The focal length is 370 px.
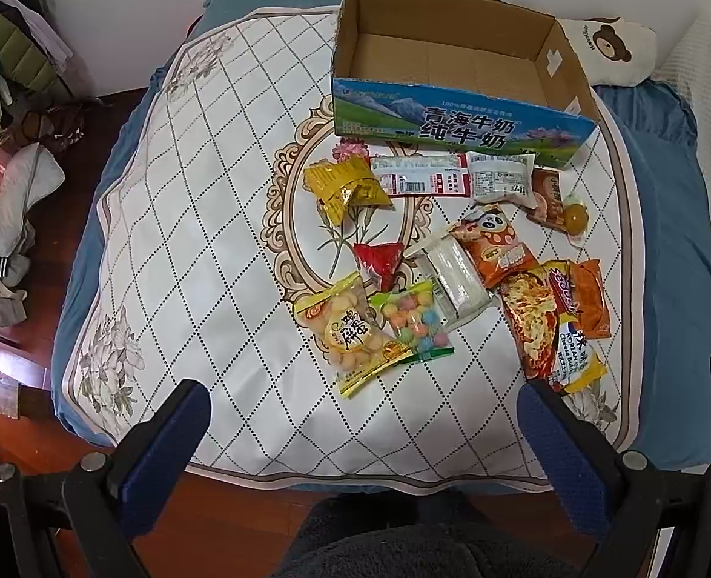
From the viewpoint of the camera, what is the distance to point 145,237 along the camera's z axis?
0.42m

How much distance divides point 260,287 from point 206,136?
0.24m

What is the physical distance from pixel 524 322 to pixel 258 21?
65.7 cm

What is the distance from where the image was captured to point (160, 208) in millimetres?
429

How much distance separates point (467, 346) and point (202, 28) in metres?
1.35

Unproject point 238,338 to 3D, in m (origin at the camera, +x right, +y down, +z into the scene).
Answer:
(-0.126, 0.054, 0.386)

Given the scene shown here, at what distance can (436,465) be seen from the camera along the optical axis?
14.97 inches

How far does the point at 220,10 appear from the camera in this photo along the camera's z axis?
1.00 m

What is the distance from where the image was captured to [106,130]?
1486 millimetres

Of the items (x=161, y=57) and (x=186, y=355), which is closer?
(x=186, y=355)

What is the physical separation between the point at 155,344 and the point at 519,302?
41.3 cm

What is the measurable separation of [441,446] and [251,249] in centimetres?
30.3

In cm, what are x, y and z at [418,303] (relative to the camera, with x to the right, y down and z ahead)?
(6.7, 1.5, 39.2)

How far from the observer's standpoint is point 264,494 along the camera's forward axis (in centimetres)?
104.1

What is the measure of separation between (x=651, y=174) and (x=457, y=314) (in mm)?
451

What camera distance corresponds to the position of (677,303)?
72.3cm

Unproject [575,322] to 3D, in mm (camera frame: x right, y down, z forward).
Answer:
(241, 39, 359)

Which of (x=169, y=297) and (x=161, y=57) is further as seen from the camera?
(x=161, y=57)

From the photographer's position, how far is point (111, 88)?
1.51 m

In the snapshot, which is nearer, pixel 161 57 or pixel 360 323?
pixel 360 323

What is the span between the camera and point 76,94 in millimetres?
1500
